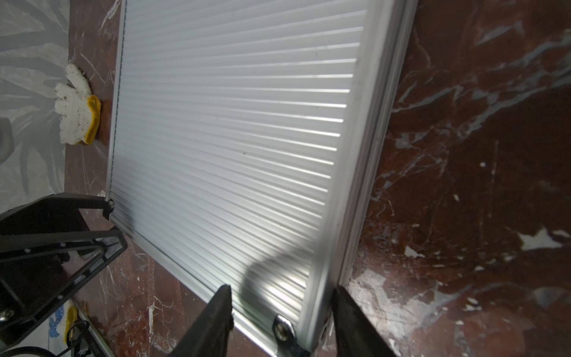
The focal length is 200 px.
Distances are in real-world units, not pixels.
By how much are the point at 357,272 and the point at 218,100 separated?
13.2cm

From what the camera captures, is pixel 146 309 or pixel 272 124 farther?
pixel 146 309

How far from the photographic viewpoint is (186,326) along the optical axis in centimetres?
22.6

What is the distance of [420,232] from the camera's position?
0.114m

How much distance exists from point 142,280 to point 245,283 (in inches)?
10.14

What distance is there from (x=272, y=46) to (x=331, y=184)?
6.8cm

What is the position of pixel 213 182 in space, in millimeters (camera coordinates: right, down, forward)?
(-37, 2, 115)

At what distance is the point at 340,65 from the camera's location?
0.259ft

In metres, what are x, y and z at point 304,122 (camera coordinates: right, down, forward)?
(0.011, -0.023, 0.087)

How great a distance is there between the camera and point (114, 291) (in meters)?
0.324

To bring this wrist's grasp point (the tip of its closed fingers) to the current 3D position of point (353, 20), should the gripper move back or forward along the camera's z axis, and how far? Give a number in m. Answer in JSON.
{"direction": "back", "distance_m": 0.018}

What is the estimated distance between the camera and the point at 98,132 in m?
0.350

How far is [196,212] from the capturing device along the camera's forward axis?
0.401 ft

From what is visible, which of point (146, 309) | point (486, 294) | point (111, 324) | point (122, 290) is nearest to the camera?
point (486, 294)

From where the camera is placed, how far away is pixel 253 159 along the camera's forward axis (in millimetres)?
101

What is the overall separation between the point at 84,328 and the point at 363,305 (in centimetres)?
52.5

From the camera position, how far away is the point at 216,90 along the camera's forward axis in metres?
0.114

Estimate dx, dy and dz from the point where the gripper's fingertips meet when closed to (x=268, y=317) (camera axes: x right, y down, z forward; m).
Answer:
(-0.006, 0.011, 0.000)

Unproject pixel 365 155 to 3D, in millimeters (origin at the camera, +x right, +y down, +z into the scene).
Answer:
(36, -9, 82)

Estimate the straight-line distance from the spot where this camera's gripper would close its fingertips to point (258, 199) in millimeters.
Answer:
43

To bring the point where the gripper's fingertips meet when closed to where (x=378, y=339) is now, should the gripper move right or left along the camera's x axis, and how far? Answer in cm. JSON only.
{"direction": "right", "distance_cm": 3.0}

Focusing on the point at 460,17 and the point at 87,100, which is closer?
the point at 460,17

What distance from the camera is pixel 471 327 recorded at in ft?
0.339

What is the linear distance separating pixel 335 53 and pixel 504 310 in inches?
5.45

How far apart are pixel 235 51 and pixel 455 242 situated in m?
0.151

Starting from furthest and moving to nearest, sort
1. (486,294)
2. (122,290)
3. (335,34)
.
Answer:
(122,290) → (486,294) → (335,34)

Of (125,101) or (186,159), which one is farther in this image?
(125,101)
